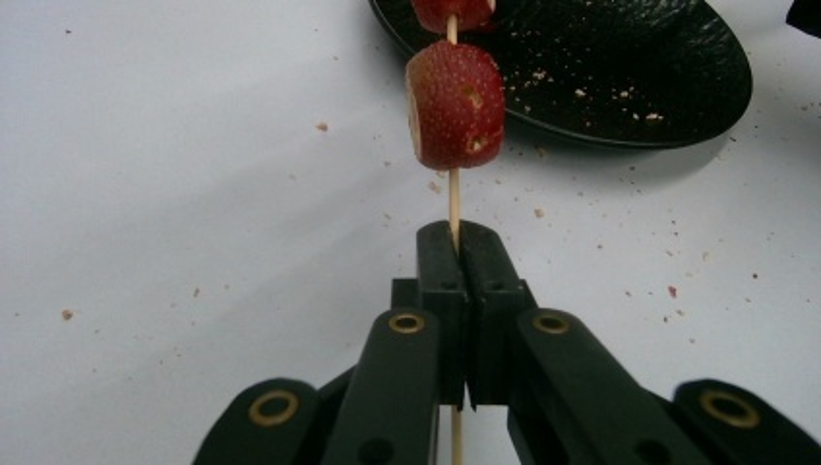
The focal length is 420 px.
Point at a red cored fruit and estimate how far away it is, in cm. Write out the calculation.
Location: (452, 72)
Endpoints: (452, 44), (461, 168)
Apparent size = sqrt((461 - 452)**2 + (168 - 44)**2) = 124 px
True size ~ 2.5 cm
Distance = focal length * true size / apparent size = 420 * 2.5 / 124 = 8.5 cm
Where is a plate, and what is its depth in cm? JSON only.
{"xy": [626, 70], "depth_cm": 22.2}
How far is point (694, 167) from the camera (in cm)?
20.3
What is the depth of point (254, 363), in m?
0.12
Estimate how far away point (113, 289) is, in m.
0.13
